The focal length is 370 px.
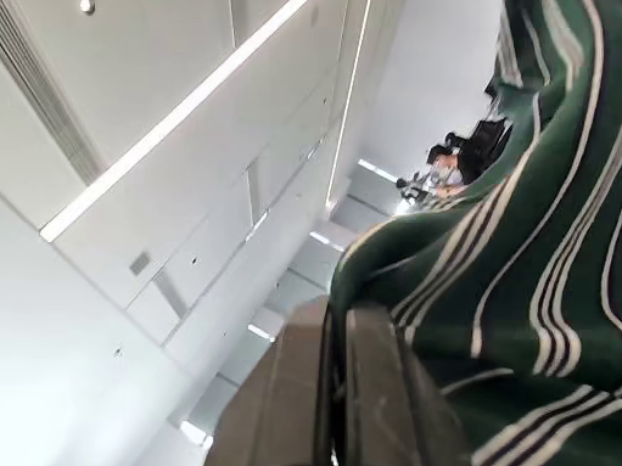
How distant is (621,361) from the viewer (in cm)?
8.7

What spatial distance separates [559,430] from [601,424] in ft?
0.034

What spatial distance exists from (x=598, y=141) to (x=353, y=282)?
89 millimetres

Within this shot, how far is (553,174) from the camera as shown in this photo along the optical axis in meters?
0.101

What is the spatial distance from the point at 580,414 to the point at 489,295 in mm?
34

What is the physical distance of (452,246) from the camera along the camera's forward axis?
0.305 feet

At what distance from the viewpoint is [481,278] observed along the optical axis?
0.095 m

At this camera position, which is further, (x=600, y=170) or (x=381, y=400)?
(x=600, y=170)

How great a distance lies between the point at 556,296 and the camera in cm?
9.6

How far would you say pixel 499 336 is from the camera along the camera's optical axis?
9.3cm

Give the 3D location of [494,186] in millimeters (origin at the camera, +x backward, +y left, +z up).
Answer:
(-100, -50, 13)

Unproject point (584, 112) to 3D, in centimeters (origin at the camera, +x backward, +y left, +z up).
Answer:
(-11.1, -8.2, 3.6)

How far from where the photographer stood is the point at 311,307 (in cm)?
7.5

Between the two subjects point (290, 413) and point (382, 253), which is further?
point (382, 253)

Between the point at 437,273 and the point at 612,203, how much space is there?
6.0 centimetres

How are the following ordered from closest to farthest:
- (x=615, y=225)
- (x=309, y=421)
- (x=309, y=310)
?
1. (x=309, y=421)
2. (x=309, y=310)
3. (x=615, y=225)

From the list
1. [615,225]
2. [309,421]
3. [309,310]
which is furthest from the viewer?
[615,225]

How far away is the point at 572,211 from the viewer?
10.1cm

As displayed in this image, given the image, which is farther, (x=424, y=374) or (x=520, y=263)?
(x=520, y=263)

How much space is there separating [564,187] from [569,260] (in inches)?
0.80

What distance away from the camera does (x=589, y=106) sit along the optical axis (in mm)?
112

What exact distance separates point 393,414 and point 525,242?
6.8cm

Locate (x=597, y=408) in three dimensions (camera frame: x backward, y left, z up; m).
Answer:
(-0.081, -0.068, -0.041)
